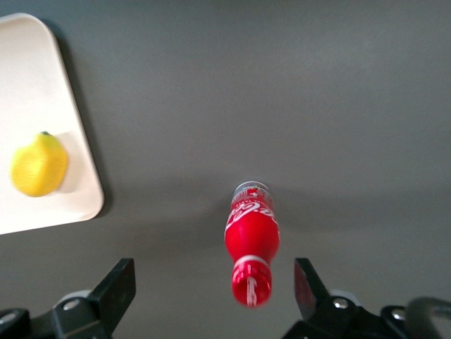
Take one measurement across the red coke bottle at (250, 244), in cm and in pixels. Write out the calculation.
True span ~ 4.3 cm
Edge pixels: (225, 244), (278, 244)
Apparent span = 278 - 225 = 53 px
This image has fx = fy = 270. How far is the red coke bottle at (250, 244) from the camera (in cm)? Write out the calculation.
Distance from the camera = focal length * true span / apparent span = 270 * 4.3 / 53 = 21.9 cm
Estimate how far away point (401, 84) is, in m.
0.312
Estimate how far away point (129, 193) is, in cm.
36.4
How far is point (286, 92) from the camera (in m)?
0.323
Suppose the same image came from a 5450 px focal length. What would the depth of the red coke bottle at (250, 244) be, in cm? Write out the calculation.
Distance from the camera = focal length * true span / apparent span = 5450 * 4.3 / 53 = 442.2 cm
